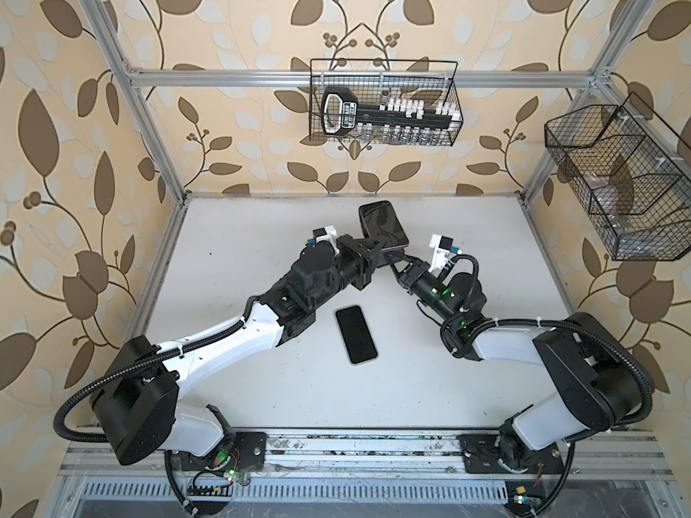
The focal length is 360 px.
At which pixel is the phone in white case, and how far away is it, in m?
(357, 337), 0.901 m
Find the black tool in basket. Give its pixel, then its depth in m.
(341, 114), 0.853 m
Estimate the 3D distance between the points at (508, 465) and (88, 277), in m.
0.966
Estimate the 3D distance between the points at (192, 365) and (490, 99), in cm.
95.8
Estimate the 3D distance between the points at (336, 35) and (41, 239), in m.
0.761
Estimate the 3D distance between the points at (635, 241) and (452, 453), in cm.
54.3
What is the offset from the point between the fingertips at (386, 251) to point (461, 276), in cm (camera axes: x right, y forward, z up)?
12.0, -14.3, -3.9
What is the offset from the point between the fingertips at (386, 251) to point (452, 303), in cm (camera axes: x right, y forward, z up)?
10.3, -14.5, -9.0
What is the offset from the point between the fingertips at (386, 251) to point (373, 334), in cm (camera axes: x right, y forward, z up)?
-1.9, 8.2, -21.2
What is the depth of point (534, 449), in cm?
62.2
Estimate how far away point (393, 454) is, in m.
0.759
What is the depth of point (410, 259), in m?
0.792
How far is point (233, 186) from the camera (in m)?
1.238
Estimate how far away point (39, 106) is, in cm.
69.1
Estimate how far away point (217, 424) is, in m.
0.646
